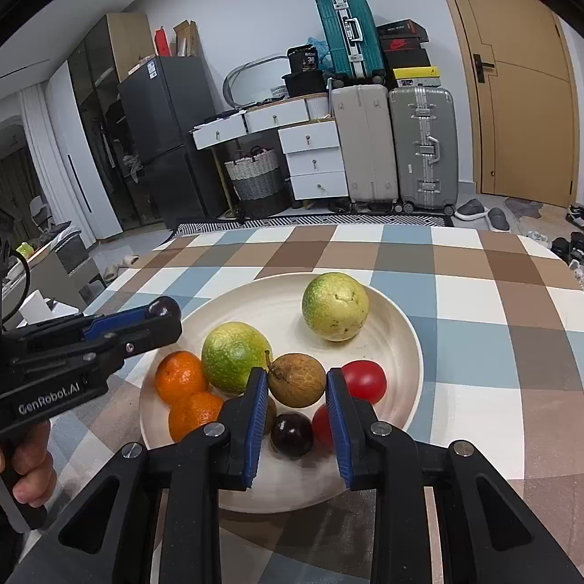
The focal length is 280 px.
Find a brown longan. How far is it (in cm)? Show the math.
Position in the image: (298, 378)
Edge pixels: (297, 353), (297, 408)
Size in pixels = 408 − 353 = 55 px
Physical size ≈ 2.4 cm
Distance from the camera = focal length × physical size / size in pixels = 280 × 2.4 / 55 = 12.2 cm
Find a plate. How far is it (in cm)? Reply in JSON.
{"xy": [400, 327], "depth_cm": 18.1}
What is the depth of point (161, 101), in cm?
133.1
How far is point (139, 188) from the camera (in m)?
2.039
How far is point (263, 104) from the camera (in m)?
1.337
